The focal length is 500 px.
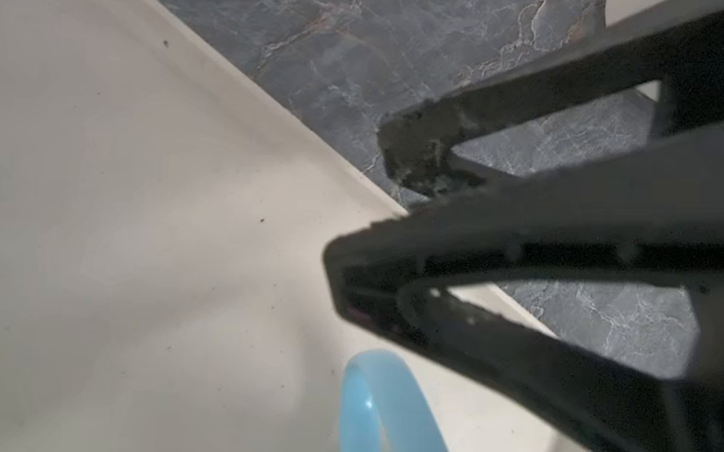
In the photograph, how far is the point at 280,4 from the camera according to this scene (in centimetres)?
21.3

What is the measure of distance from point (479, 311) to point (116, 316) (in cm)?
13.0

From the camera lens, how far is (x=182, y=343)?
0.175 meters

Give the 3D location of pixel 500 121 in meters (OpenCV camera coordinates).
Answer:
(0.029, -0.020, 0.097)

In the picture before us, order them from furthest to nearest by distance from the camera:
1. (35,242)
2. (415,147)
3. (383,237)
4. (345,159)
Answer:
(345,159) → (35,242) → (415,147) → (383,237)

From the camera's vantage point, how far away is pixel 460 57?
0.231 m

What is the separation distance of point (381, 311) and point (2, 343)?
0.132 meters

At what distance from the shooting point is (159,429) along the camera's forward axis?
0.553 ft

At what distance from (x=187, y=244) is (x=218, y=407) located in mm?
50

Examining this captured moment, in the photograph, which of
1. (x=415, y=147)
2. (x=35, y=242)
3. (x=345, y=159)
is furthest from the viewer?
(x=345, y=159)

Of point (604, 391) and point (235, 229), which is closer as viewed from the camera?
point (604, 391)

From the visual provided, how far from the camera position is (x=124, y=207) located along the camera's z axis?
7.07 inches

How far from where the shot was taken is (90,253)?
0.175 m

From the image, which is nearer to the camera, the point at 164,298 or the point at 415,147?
the point at 415,147

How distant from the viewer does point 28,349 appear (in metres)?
0.166

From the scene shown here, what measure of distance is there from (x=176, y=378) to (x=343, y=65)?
125mm

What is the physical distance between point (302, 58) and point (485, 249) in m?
0.165

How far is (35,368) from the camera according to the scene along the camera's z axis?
16.6 centimetres

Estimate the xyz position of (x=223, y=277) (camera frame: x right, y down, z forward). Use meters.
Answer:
(-0.043, 0.016, 0.182)

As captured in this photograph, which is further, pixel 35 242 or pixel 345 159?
pixel 345 159

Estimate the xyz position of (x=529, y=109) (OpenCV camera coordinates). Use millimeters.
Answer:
(34, -22, 94)

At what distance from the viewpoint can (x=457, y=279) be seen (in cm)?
7.0
